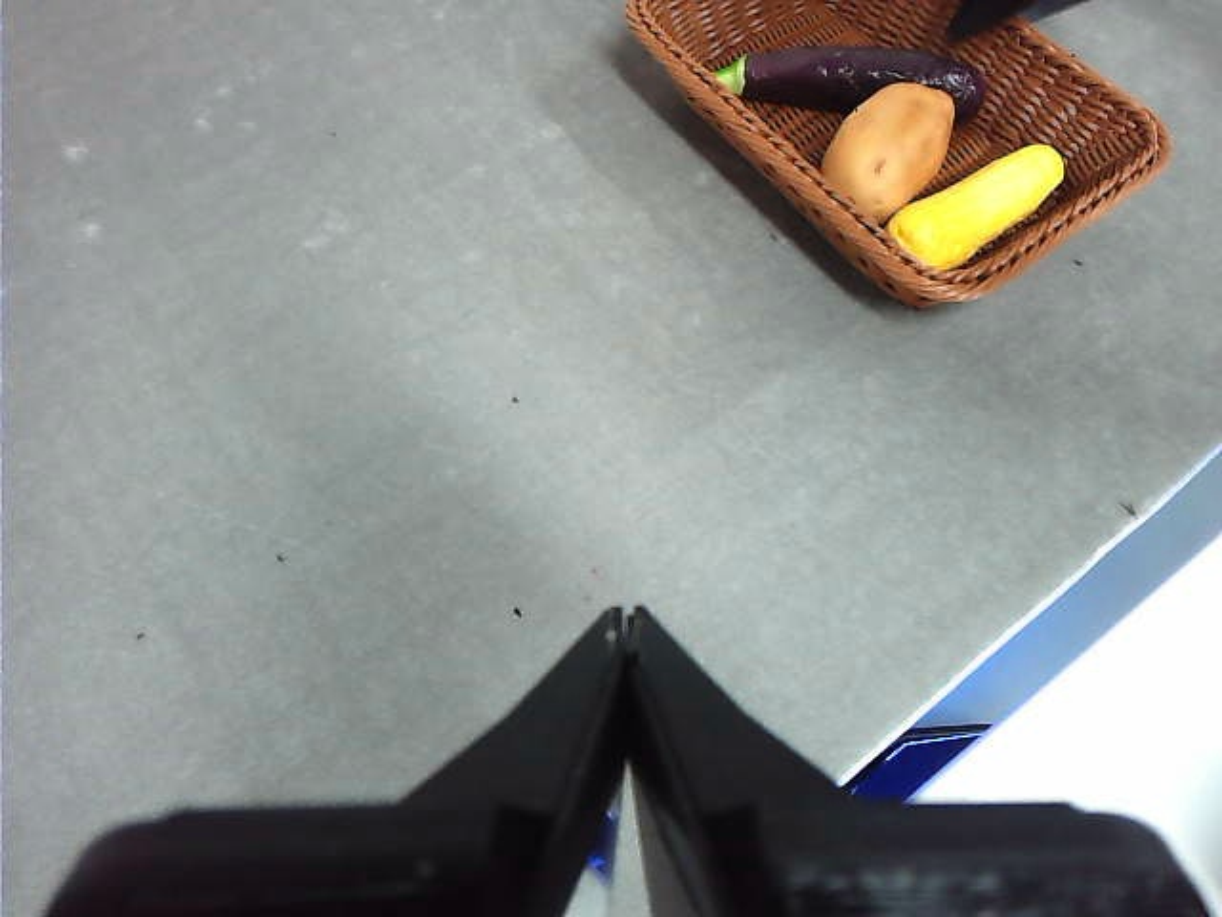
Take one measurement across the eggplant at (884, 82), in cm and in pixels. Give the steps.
True size ~ 16.1 cm
Edges: (719, 69), (983, 90)
Size in pixels = sqrt((983 - 719)**2 + (90 - 69)**2) = 265 px
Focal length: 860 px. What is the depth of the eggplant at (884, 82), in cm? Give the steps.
Distance = focal length * true size / size in pixels = 860 * 16.1 / 265 = 52.2 cm
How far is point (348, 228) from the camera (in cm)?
53.1
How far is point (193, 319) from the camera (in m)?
0.501
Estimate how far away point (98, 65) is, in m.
0.596
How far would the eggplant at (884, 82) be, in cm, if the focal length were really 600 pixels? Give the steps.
Distance = focal length * true size / size in pixels = 600 * 16.1 / 265 = 36.5 cm
